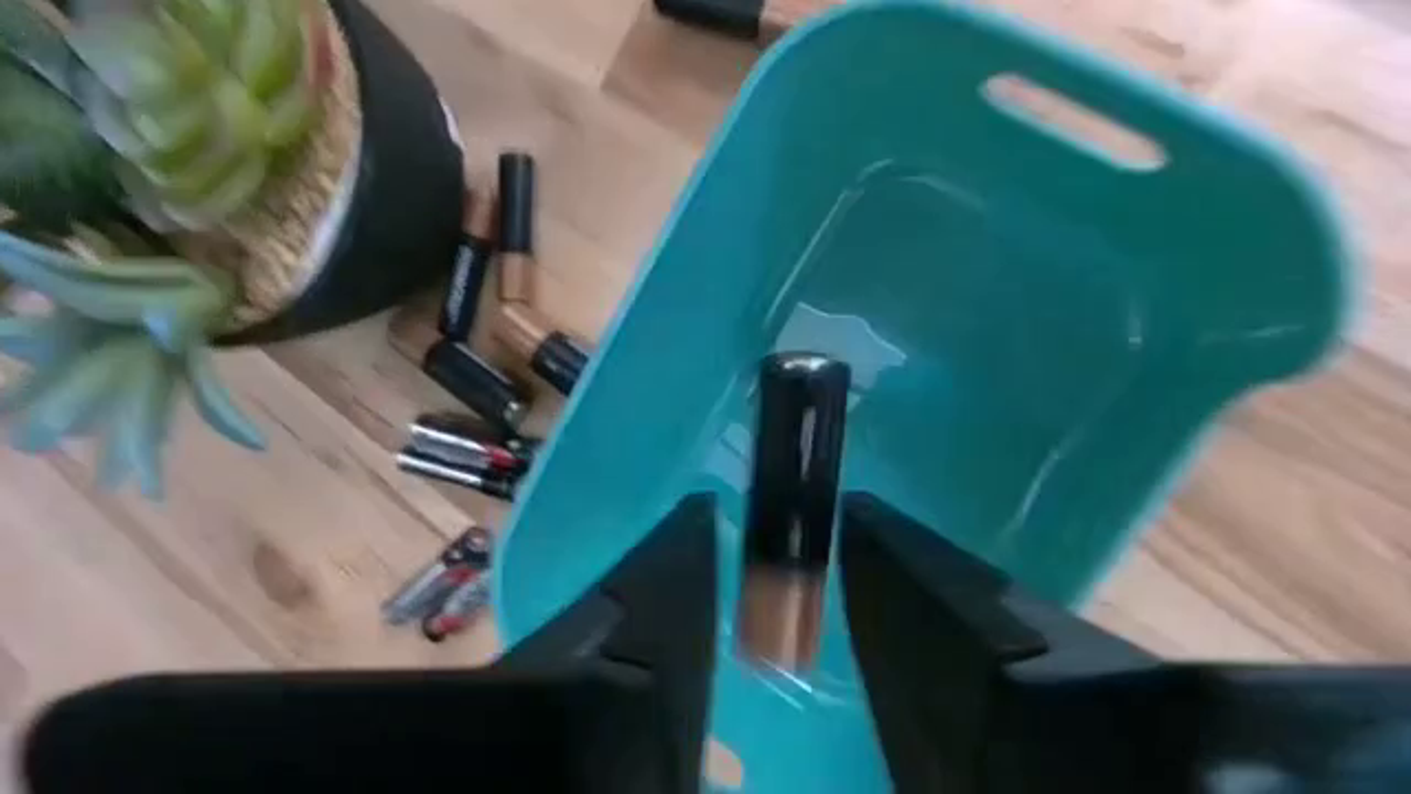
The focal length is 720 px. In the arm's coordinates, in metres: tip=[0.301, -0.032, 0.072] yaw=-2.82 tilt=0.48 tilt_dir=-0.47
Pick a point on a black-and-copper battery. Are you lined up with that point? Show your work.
Black-and-copper battery: pixel (796, 497)
Going straight down, the gripper lands at: (785, 522)
Error right in the picture ~ 0.003 m
Error up in the picture ~ 0.004 m
Picture right, in the arm's axes = (cos(yaw), sin(yaw)) = (cos(-2.82), sin(-2.82)) = (-0.949, -0.316)
Picture up, in the arm's axes = (-sin(yaw), cos(yaw)) = (0.316, -0.949)
Move = error right * picture right + error up * picture up = 0.003 * (-0.949, -0.316) + 0.004 * (0.316, -0.949) = (-0.002, -0.005) m
New position = tip + move = (0.301, -0.032) + (-0.002, -0.005) = (0.299, -0.037) m
Distance to move = sqrt((-0.002)**2 + (-0.005)**2) = 0.005 m
Lined up (within 0.02 m)? 0.005 < 0.02, so yes
